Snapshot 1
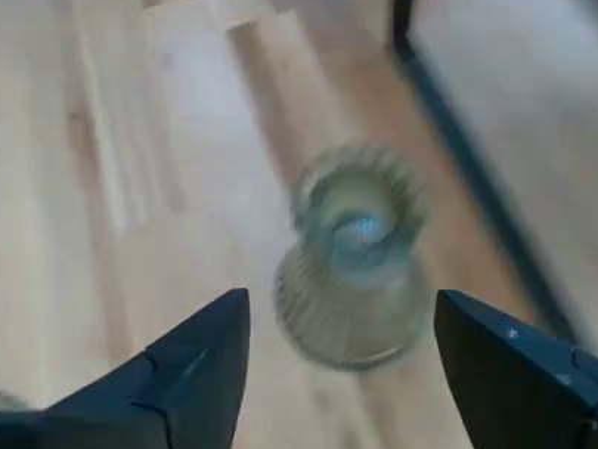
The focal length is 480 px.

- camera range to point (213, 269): 23 centimetres
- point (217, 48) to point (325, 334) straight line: 18 centimetres
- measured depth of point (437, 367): 20 centimetres
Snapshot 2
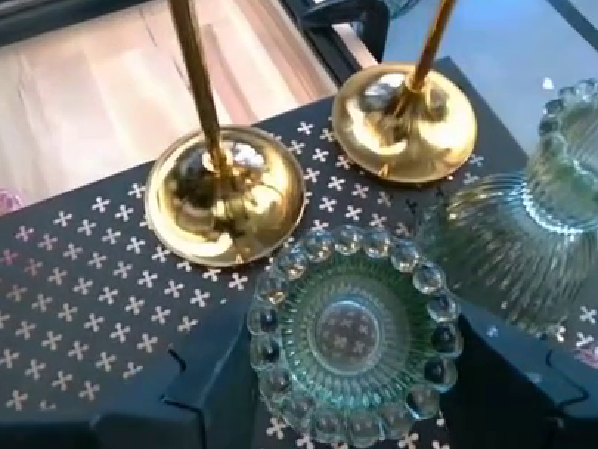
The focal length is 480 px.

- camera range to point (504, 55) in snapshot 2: 158 centimetres
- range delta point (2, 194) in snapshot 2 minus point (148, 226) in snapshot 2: 11 centimetres
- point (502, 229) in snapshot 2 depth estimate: 16 centimetres
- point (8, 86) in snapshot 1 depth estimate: 29 centimetres
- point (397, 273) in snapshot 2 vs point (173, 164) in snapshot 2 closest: point (397, 273) in snapshot 2
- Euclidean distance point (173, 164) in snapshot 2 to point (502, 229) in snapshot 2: 13 centimetres
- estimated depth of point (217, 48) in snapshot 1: 29 centimetres
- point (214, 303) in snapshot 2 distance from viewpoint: 19 centimetres
